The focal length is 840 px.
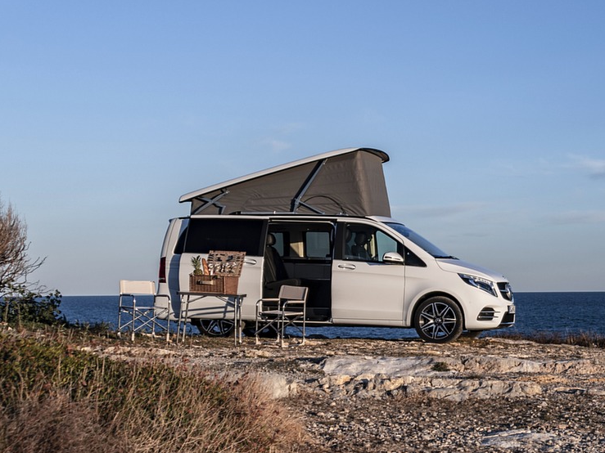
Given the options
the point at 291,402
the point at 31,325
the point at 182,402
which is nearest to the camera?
the point at 182,402

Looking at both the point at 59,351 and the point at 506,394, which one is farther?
the point at 506,394

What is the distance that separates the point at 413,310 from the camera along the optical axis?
521 inches

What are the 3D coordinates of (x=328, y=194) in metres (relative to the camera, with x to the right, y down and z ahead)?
(0.45, -0.55, 14.27)

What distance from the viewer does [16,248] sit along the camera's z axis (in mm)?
15898

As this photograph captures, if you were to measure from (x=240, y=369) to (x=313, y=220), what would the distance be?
496cm

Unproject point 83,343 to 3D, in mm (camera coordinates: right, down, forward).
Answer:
(-1893, 1010, 7311)

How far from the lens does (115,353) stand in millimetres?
7596

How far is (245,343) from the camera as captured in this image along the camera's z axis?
13.3 meters

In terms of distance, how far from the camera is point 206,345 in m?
12.8

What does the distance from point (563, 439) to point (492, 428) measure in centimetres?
66

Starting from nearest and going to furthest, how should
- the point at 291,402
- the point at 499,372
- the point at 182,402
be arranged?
the point at 182,402 < the point at 291,402 < the point at 499,372

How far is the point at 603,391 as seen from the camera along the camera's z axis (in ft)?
26.1

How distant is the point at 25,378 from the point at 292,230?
9.80 meters

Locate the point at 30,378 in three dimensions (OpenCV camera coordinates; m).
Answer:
(-1.69, 0.94, 5.24)

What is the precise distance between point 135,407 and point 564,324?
1722 inches

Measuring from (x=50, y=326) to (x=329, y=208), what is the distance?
5.07 metres

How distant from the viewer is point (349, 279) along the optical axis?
13.4 meters

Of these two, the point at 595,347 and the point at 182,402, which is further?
the point at 595,347

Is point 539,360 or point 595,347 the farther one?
point 595,347

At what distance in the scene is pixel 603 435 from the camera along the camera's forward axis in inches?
239

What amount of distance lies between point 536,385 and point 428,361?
196 centimetres

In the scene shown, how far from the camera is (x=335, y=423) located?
6.67m
